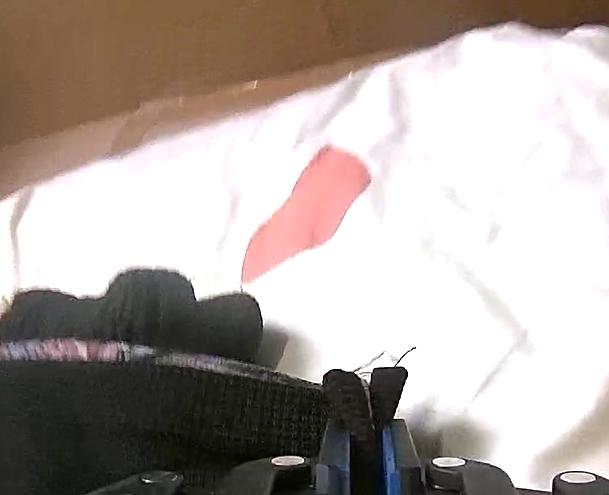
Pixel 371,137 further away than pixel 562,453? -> yes
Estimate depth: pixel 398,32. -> 34.7 centimetres
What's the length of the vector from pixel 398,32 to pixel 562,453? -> 27.6 centimetres
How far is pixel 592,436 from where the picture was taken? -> 14.7 centimetres
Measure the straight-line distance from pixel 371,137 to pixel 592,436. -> 17.6 centimetres
